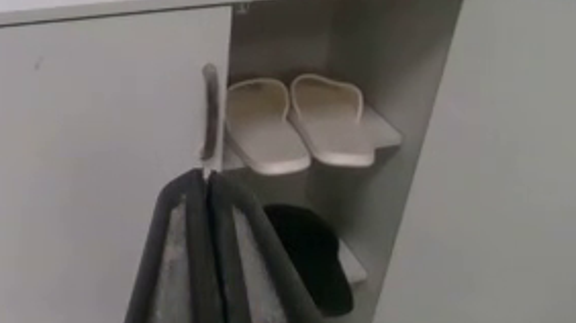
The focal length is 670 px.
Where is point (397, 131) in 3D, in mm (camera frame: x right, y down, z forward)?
(118, -32, 801)

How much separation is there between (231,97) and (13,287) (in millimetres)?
321

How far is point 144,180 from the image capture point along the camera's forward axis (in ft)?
1.896

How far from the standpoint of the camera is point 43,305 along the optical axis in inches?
23.62

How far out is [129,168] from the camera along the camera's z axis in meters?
0.565

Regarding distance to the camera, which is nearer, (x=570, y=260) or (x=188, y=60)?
(x=188, y=60)

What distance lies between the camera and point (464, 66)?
67.4cm

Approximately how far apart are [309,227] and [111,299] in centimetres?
35.5

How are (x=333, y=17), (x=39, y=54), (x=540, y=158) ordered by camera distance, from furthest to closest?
(x=333, y=17) → (x=540, y=158) → (x=39, y=54)

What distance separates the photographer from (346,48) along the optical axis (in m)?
0.895

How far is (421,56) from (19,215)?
436 mm

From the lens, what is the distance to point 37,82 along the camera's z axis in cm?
48.4

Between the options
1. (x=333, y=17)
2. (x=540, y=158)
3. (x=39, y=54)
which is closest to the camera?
(x=39, y=54)

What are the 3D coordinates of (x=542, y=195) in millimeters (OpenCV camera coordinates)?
(236, 35, 695)

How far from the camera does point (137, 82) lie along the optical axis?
0.526 m

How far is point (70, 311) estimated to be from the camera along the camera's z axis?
61.9 cm

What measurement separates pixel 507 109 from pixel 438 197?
0.393 ft

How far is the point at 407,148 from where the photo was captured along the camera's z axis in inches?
30.68

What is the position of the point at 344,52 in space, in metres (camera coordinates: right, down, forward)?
(0.065, -0.137, 0.896)

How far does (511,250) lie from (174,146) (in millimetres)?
374

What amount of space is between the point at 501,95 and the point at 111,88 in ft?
1.197

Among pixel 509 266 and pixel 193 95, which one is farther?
pixel 509 266

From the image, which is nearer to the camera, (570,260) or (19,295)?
(19,295)
